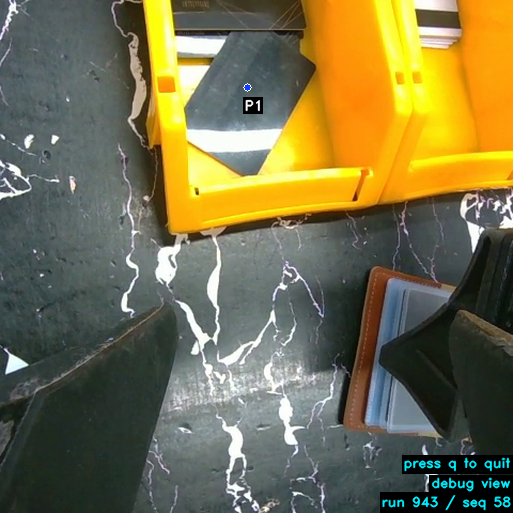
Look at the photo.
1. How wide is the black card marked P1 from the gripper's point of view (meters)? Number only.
0.054
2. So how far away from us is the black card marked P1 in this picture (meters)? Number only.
0.272
